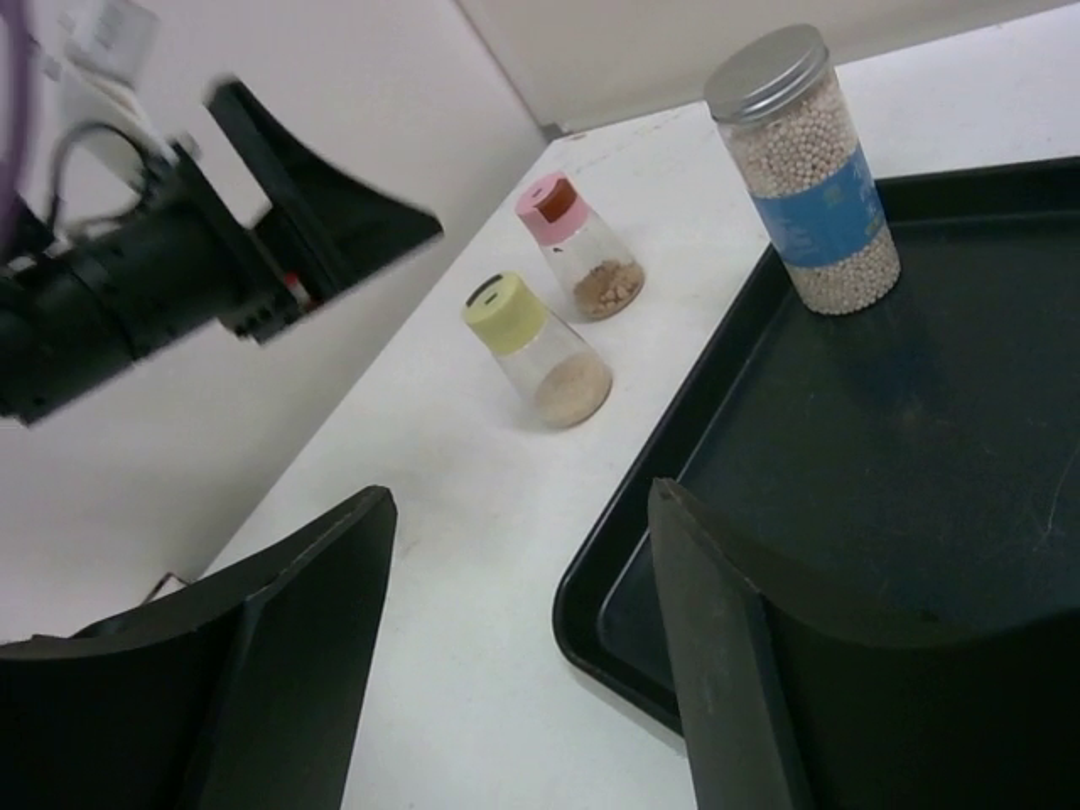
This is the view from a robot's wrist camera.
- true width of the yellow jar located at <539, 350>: 0.05 meters
